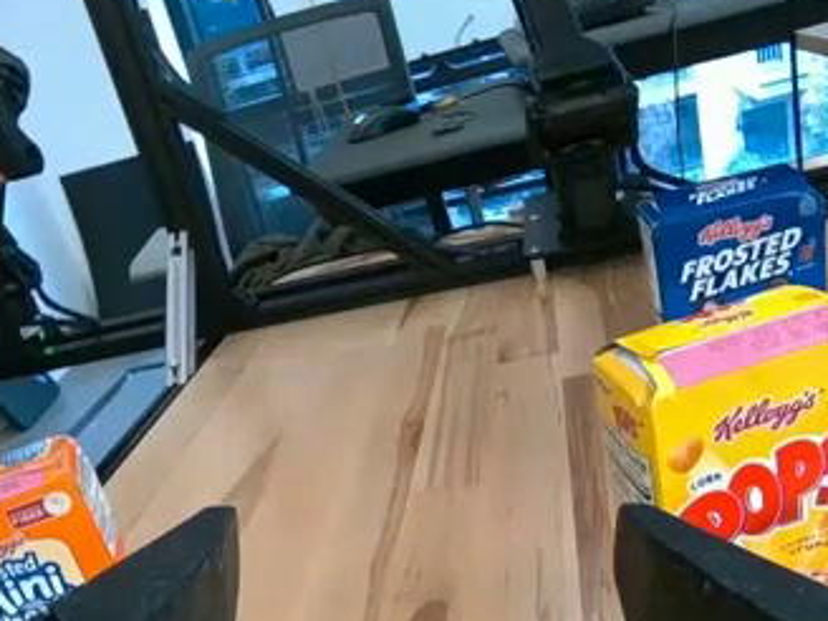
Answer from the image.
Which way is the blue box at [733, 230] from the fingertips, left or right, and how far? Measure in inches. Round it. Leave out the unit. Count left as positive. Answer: -6
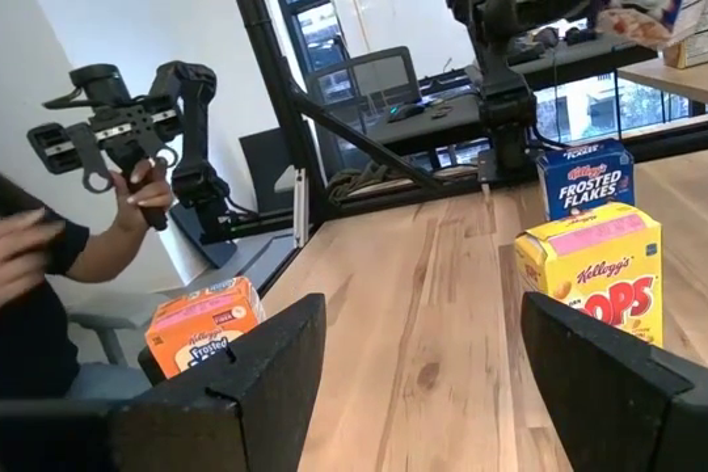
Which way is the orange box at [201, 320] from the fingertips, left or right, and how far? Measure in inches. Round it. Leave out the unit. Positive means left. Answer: +6
